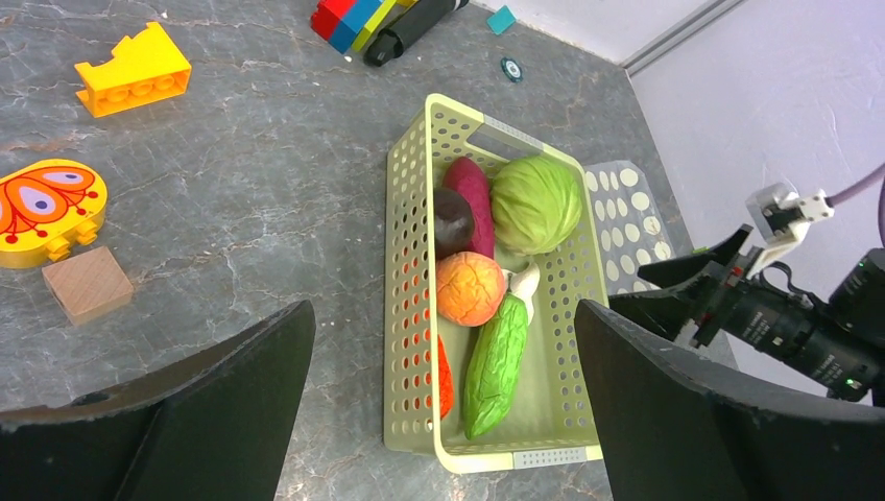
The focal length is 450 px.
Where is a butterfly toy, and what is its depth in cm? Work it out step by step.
Pixel: (53, 193)
Endpoints: (53, 159), (53, 260)
Size in the image = 260 − 159 = 101 px
Actual size ≈ 5.6 cm
Depth = focal length × actual size / size in the image = 450 × 5.6 / 101 = 25.0 cm
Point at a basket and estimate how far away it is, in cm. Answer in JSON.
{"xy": [557, 425], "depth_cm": 44.0}
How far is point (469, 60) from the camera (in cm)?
57.2
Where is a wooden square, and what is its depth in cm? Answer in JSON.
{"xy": [87, 282], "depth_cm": 24.2}
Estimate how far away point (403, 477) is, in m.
0.34
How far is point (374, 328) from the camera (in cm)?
37.0
